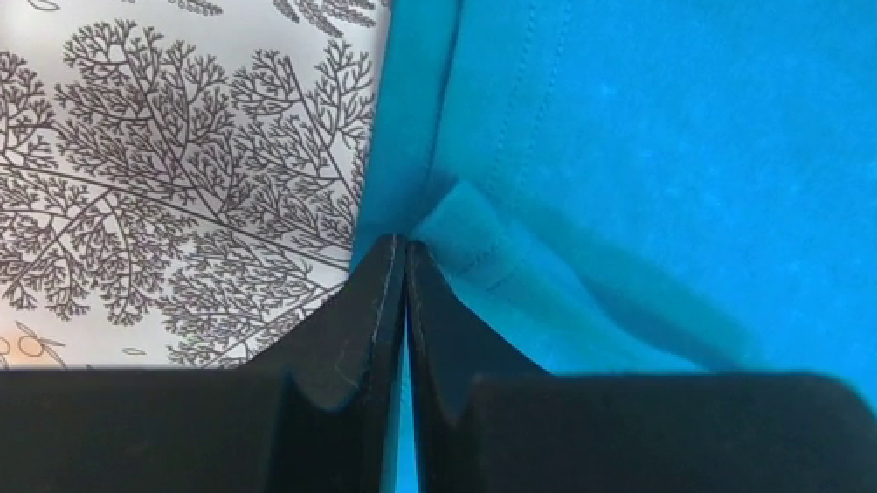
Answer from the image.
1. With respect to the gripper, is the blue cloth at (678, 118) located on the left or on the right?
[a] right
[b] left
a
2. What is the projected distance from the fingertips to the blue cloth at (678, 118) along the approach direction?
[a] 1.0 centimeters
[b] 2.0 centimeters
b
